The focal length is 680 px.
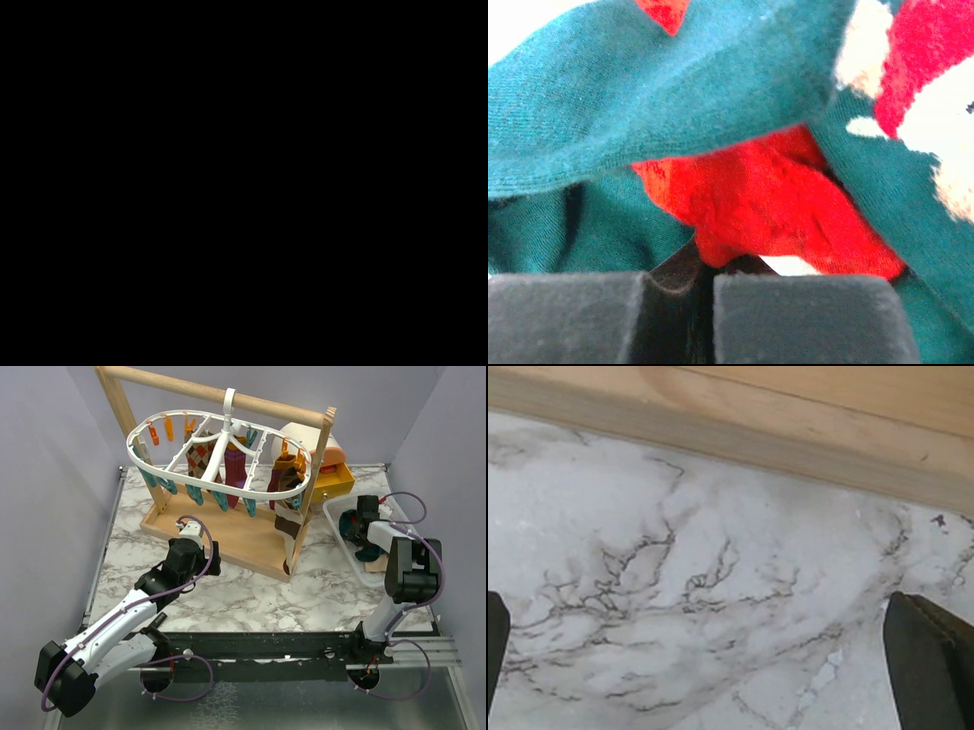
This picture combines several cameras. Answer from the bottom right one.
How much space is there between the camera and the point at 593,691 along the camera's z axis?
270 millimetres

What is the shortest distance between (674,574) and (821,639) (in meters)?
0.07

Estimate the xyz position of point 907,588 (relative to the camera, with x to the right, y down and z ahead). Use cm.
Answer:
(7.8, 1.8, 29.8)

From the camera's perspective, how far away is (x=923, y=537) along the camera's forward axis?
0.988 ft

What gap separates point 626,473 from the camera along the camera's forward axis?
0.28 metres

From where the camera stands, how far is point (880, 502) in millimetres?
299

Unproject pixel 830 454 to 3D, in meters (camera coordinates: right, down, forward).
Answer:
(0.037, -0.035, 0.251)

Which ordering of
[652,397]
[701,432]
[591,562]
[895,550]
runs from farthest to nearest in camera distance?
[895,550]
[591,562]
[701,432]
[652,397]

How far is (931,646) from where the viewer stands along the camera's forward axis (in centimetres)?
11.9

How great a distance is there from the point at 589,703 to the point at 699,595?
6.2 centimetres

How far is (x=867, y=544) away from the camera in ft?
0.97

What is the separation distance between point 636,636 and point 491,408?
110mm

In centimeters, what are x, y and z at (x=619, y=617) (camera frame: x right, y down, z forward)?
(-4.5, 2.8, 27.5)

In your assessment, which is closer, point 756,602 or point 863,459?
point 863,459

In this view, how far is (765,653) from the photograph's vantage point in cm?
28.4

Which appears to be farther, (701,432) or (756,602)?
(756,602)

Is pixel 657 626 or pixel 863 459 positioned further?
pixel 657 626

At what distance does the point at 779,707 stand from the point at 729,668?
0.086ft

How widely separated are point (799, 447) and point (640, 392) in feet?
0.21

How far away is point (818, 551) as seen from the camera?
0.29 meters

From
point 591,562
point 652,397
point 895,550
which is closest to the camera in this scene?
point 652,397

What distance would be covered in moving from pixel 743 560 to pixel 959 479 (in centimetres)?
9.3

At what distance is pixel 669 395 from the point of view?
0.764 ft
